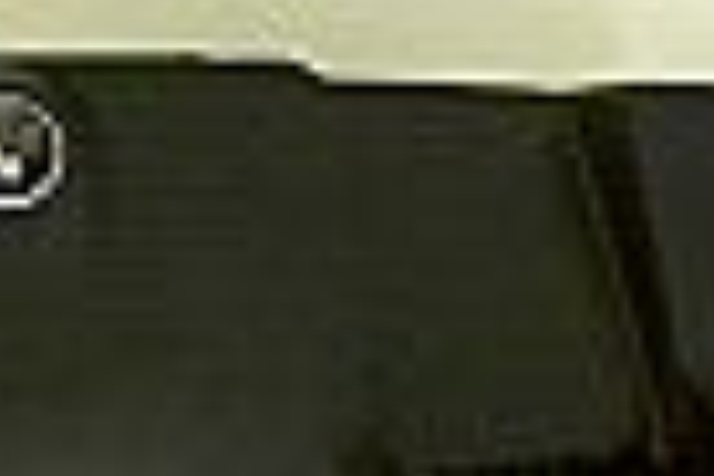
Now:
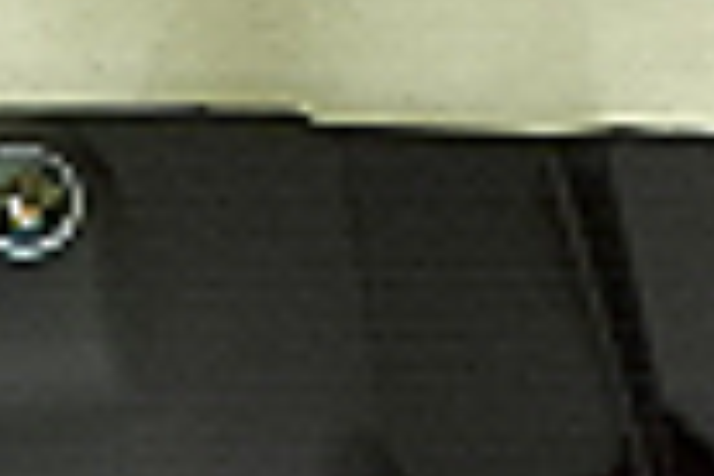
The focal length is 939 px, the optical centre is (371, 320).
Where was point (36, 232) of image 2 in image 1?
[16, 184]
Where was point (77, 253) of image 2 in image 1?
[62, 210]
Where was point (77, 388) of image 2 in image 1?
[62, 351]
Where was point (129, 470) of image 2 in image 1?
[116, 437]
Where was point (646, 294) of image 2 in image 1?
[665, 258]
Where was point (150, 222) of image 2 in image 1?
[138, 178]
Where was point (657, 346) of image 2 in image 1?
[675, 312]
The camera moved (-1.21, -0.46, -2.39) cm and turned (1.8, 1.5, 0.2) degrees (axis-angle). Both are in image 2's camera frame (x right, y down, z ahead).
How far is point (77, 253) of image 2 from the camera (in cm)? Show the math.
In image 1: (62, 210)
Lens distortion: small
With the camera's turn undone = (62, 210) rotated by (-1.8, -1.5, -0.2) degrees = (35, 240)
Parallax in x = 35 - 77 = -42 px
Pixels from centre = 35 - 371 = -336 px
Depth = (focal length · move right - pixels from centre · move ahead) / parallax = (939 · (-1.21) - (-336) · (-2.39)) / (-42) = (-1136.19 - 803.04) / (-42) = -1939.23 / (-42) = 46.2 cm
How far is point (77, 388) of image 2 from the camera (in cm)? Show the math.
In image 1: (62, 351)
Lens distortion: small
With the camera's turn undone = (62, 351) rotated by (-1.8, -1.5, -0.2) degrees = (34, 382)
Parallax in x = 34 - 77 = -43 px
Pixels from centre = 34 - 371 = -337 px
Depth = (focal length · move right - pixels from centre · move ahead) / parallax = (939 · (-1.21) - (-337) · (-2.39)) / (-43) = (-1136.19 - 805.43) / (-43) = -1941.62 / (-43) = 45.2 cm
